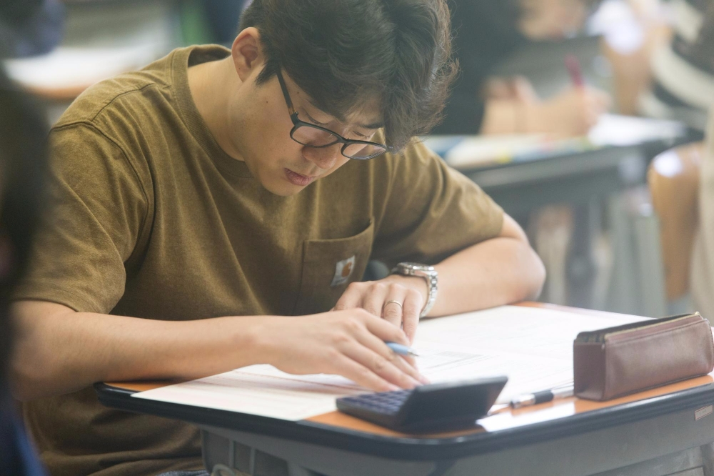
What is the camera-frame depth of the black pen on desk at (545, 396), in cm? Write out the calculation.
Opposite edges: (508, 404), (573, 390)
True size across the view ≈ 6.6 cm
Size in pixels = √((573 - 508)² + (404 - 390)²) = 66 px
Focal length ≈ 2180 px
Distance = focal length · true size / size in pixels = 2180 · 6.6 / 66 = 218.0 cm
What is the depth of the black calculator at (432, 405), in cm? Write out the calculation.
Opposite edges: (335, 406), (506, 384)
True size across the view ≈ 16.5 cm
Size in pixels = √((506 - 335)² + (406 - 384)²) = 172 px
Distance = focal length · true size / size in pixels = 2180 · 16.5 / 172 = 209.1 cm
